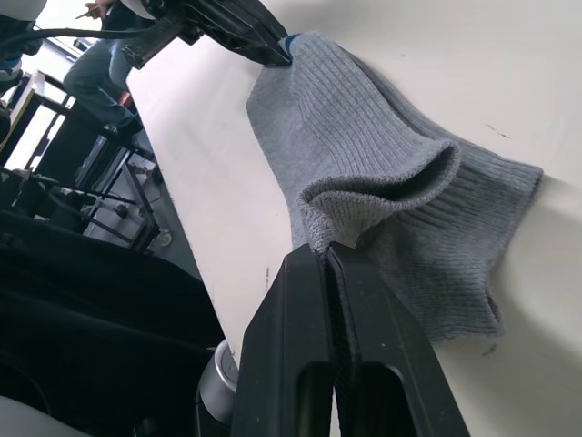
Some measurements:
The distance separating the cuffs at x=382, y=205 and the point at x=499, y=223 is roughly 4.1 cm.
The distance separating the point at x=422, y=61 and the point at x=306, y=331 is roughly 16.4 cm.
The distance separating the point at x=573, y=77 and the point at x=321, y=64 is roughly 10.7 cm.
The distance separating the point at x=527, y=201 and the point at x=360, y=115 is roughly 7.7 cm.
The camera's distance to the cuffs at x=382, y=205 comes out to 10.7 cm.
The point at x=499, y=223 is at a depth of 11.5 cm.
The estimated depth of the point at x=360, y=115 from the camera is 16.3 cm.
In this image, the depth of the point at x=527, y=201 is roughly 11.8 cm.
